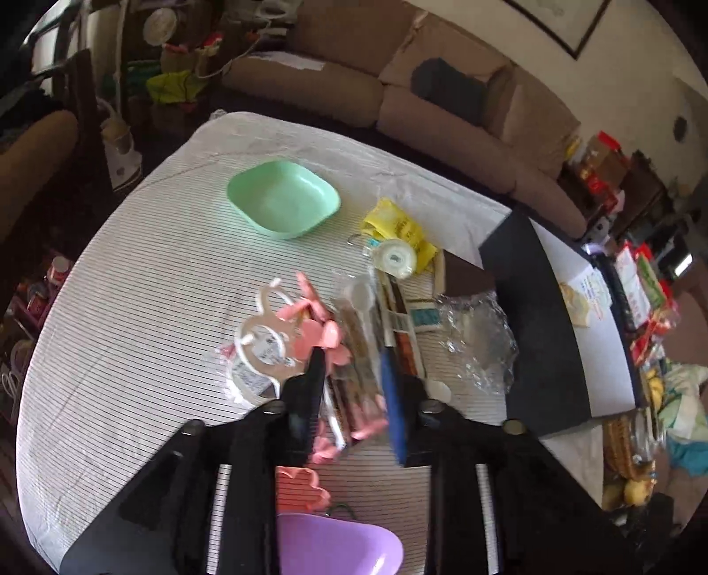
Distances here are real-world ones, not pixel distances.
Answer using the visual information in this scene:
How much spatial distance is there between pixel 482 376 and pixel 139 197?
18.27 inches

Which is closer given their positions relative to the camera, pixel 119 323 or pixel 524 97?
pixel 119 323

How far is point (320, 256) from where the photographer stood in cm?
30.7

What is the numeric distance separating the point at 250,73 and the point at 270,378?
1002 mm

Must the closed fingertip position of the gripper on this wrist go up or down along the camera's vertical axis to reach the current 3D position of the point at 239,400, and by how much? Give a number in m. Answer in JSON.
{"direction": "down", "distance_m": 0.059}

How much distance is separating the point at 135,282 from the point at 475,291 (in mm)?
387

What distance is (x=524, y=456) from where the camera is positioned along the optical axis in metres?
0.052

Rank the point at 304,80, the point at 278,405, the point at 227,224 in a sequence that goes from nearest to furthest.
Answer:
the point at 278,405, the point at 227,224, the point at 304,80

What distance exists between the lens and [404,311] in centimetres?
27.3

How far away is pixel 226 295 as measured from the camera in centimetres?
24.3

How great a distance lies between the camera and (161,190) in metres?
0.277

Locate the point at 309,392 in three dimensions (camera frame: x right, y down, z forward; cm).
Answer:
(-1.4, 3.6, 8.7)

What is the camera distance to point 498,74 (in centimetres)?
99.2

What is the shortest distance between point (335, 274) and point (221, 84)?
37.83 inches

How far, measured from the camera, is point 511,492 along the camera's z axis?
45mm

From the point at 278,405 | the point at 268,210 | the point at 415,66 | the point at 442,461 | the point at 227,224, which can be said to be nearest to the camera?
the point at 442,461

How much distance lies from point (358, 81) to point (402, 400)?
1150 mm

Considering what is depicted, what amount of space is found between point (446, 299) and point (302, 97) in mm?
842

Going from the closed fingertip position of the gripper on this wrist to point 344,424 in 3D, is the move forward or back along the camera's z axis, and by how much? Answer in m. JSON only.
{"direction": "forward", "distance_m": 0.056}

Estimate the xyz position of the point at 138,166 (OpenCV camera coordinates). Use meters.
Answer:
(-0.845, -0.474, 0.761)

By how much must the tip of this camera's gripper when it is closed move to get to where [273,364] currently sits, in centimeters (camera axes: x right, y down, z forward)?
(-5.2, 1.8, 4.2)

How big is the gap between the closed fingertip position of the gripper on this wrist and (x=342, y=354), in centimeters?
7.2

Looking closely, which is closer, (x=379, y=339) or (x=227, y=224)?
(x=379, y=339)

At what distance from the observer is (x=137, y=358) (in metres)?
0.177

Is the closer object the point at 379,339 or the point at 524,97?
the point at 379,339

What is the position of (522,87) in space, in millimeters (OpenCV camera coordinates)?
(934, -1079, 972)

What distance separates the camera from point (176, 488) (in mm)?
41
